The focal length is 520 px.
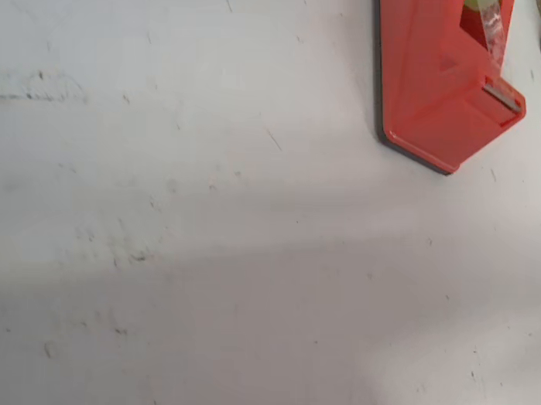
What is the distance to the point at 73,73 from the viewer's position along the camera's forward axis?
224 mm

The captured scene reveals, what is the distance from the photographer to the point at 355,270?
268 mm

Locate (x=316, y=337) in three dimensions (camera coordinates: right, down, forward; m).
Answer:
(0.023, 0.060, 0.242)

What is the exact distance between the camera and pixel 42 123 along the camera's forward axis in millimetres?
212

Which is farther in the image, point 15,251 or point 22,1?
point 22,1

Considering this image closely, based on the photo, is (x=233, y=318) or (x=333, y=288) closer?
(x=233, y=318)

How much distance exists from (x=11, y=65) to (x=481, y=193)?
27.4 cm

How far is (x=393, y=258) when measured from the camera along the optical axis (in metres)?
0.29

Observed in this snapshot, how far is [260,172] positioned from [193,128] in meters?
0.03

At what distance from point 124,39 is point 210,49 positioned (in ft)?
0.12

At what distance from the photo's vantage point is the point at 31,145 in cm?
20.7

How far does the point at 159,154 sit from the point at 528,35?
0.40 m

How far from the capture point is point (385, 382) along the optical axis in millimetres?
256

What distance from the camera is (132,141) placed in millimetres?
227

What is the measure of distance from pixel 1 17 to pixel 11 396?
0.391 ft

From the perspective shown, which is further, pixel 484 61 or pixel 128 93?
pixel 484 61

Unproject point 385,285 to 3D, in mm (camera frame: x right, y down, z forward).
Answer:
(64, 43, 278)

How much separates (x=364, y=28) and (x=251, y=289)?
0.597 ft

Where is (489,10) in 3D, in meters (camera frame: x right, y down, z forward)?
(0.124, -0.101, 0.288)

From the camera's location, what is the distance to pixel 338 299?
0.844 feet

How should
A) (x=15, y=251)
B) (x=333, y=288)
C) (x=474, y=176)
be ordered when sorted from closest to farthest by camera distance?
(x=15, y=251) < (x=333, y=288) < (x=474, y=176)

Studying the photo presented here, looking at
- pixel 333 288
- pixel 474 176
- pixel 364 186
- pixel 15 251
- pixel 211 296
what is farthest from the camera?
pixel 474 176

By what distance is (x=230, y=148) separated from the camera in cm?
25.0
